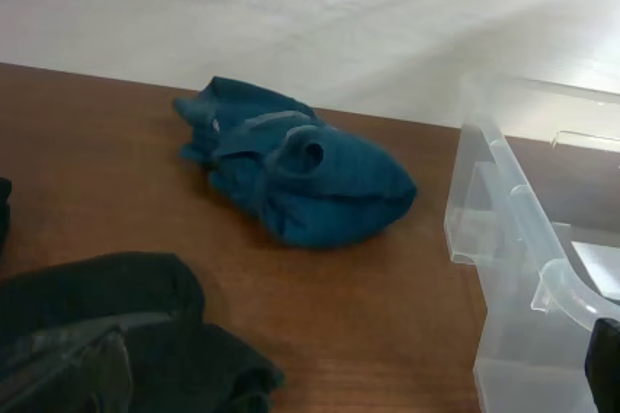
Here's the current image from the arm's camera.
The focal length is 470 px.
Q1. If a curtain were drawn across the photo starting from the right edge, would the container at pixel 569,170 be hidden before the centre is?
[a] no
[b] yes
A1. [b] yes

Q2. Within the frame, could more equal-width items be lined up side by side to the right of the container at pixel 569,170 than to its left?
[a] yes
[b] no
A2. [b] no

